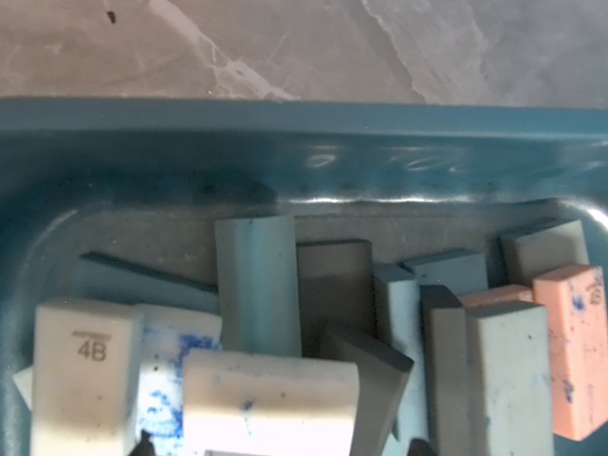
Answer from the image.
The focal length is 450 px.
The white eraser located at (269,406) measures 1.0 in across.
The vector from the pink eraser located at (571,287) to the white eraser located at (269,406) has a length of 3.6 in.
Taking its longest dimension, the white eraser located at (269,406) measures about 1.7 in.
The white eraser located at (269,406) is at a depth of 4.4 in.
